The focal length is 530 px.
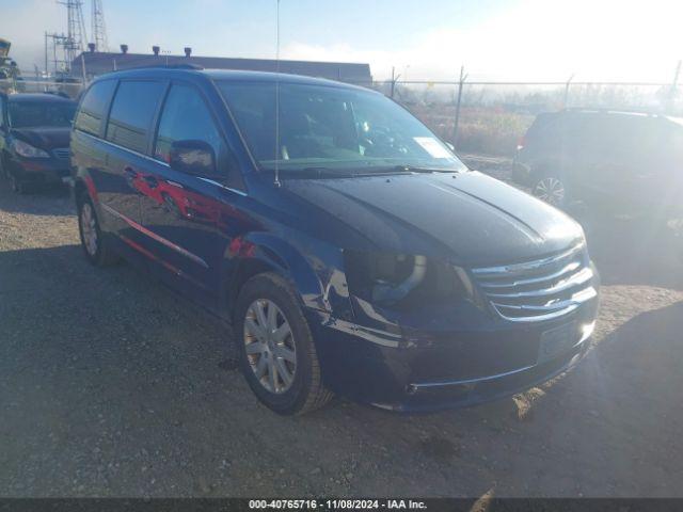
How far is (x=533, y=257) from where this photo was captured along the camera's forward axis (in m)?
2.72

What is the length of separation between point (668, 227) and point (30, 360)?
8.63 metres

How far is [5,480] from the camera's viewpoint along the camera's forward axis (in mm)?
2482

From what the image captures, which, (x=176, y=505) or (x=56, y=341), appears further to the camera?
(x=56, y=341)

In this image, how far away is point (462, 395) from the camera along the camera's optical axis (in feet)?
8.26

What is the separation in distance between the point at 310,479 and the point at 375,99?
3.05 m

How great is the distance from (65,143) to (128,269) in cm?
468

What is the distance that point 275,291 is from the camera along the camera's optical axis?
111 inches

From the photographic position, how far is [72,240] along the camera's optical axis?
6.57m

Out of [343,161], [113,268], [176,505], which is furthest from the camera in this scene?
[113,268]

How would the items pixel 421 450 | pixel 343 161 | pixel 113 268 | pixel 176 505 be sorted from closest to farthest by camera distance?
pixel 176 505
pixel 421 450
pixel 343 161
pixel 113 268

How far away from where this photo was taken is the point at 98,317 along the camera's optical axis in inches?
169

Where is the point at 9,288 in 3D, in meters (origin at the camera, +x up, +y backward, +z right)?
(-0.30, -4.87, -3.05)

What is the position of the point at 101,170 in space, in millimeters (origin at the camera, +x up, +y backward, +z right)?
(788, -4867, -2197)

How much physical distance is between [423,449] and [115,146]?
357 cm

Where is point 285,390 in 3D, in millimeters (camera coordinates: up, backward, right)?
(-745, -2930, -309)

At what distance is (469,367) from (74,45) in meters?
83.4

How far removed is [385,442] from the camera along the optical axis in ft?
9.45

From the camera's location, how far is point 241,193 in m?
3.12

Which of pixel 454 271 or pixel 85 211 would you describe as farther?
pixel 85 211

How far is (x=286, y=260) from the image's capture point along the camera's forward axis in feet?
9.00

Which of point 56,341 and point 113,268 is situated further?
point 113,268

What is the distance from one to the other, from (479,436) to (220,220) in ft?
6.45
